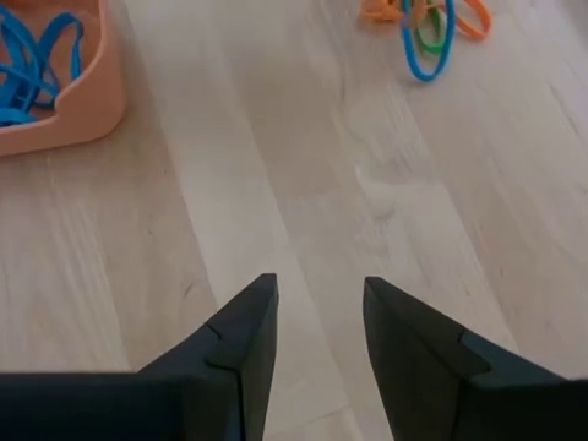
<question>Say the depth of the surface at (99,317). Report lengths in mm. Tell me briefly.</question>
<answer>About 191 mm.</answer>
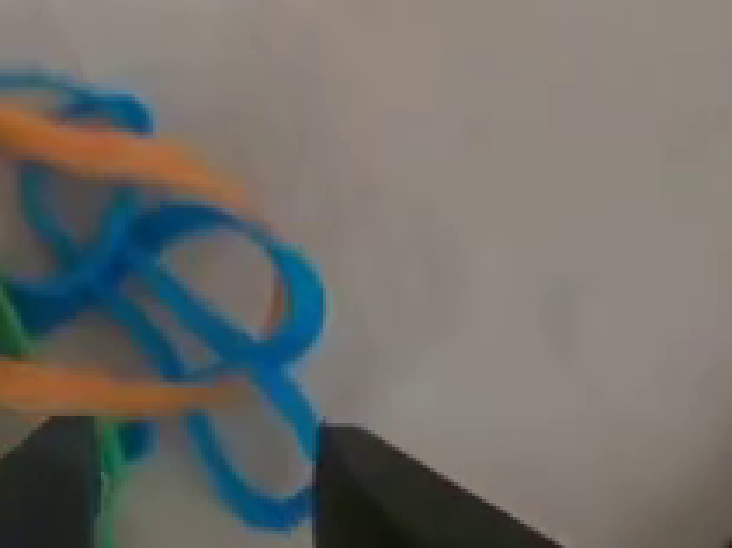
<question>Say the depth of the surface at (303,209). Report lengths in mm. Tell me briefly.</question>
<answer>About 182 mm.</answer>
